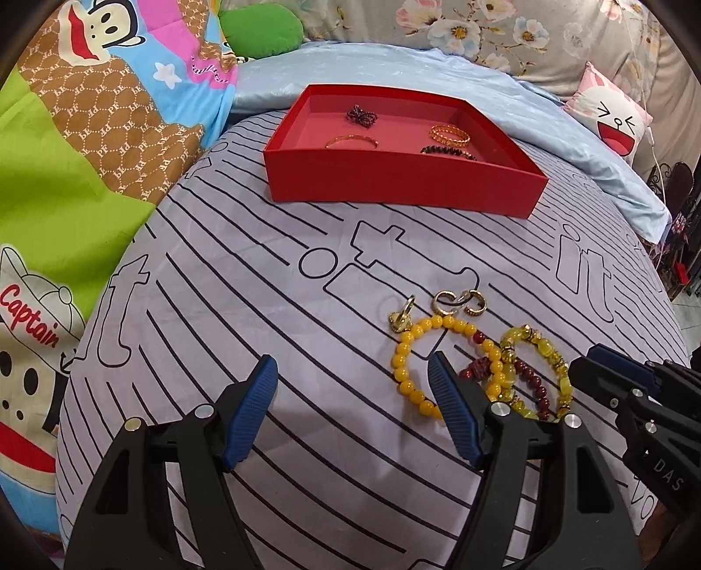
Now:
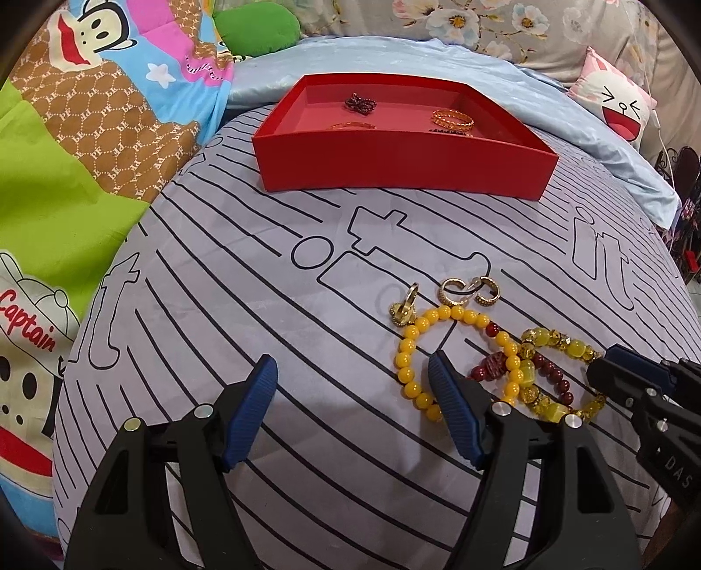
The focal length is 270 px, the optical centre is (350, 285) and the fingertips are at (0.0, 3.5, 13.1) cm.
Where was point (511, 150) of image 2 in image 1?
[503, 172]
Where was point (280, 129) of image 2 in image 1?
[287, 142]
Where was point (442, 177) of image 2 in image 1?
[438, 196]
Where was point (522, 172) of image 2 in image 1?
[512, 193]
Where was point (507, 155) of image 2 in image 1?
[499, 177]
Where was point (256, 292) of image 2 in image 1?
[267, 298]
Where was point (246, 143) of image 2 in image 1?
[251, 150]
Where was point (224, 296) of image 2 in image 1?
[237, 301]
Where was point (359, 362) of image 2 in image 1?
[361, 363]
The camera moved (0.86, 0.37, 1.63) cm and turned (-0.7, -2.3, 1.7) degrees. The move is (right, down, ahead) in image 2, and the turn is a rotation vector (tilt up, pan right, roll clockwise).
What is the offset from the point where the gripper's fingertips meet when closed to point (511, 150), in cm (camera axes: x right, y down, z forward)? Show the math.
In image 1: (503, 172)
Lens distortion: too large to triangulate
Depth by eye ≈ 15.6 cm
Right of the camera ≈ 11.9 cm
Down from the camera ≈ -10.0 cm
Offset = (right, down, depth) − fingertips = (11.9, -10.0, 15.6) − (0.0, 3.5, 13.1) = (11.9, -13.5, 2.5) cm
Between the fingers? no
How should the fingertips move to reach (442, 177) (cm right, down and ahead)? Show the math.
In image 1: (438, 196)
Lens distortion: too large to triangulate
Depth by eye ≈ 18.5 cm
Right of the camera ≈ 7.0 cm
Down from the camera ≈ -8.2 cm
Offset = (right, down, depth) − fingertips = (7.0, -8.2, 18.5) − (0.0, 3.5, 13.1) = (7.0, -11.7, 5.4) cm
Between the fingers? no
